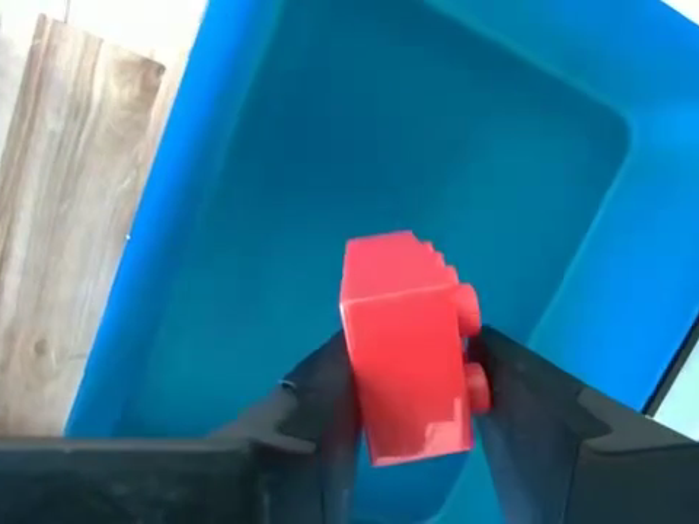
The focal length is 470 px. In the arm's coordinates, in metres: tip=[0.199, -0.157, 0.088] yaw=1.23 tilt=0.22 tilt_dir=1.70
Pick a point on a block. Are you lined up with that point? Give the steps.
Block: pixel (408, 350)
Going straight down, the gripper lands at: (424, 348)
Offset right in the image ≈ -0.009 m
Offset up in the image ≈ 0.011 m
Image right, in the arm's axes = (cos(yaw), sin(yaw)) = (cos(1.23), sin(1.23)) = (0.334, 0.942)
Image up, in the arm's axes = (-sin(yaw), cos(yaw)) = (-0.942, 0.334)
Move = offset right × image right + offset up × image up = -0.009 × (0.334, 0.942) + 0.011 × (-0.942, 0.334) = (-0.013, -0.005) m
Goal = tip + move = (0.199, -0.157) + (-0.013, -0.005) = (0.186, -0.162) m
Length of the move = √((-0.013)² + (-0.005)²) = 0.014 m
Lined up (within 0.02 m)? 0.014 < 0.02, so yes
